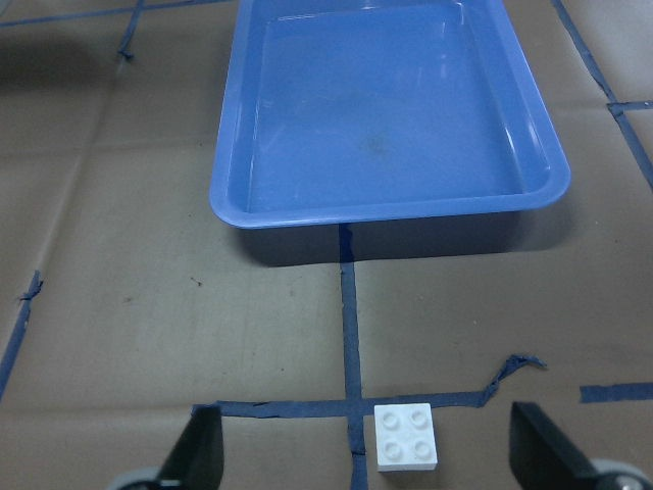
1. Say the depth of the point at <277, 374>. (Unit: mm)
approximately 308 millimetres
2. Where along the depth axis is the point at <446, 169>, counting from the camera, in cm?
approximately 39 centimetres
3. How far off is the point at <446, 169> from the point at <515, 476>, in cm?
approximately 28 centimetres
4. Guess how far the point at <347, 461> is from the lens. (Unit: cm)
approximately 28 centimetres
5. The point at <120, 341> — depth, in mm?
approximately 333 millimetres
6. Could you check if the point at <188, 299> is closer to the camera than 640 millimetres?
yes
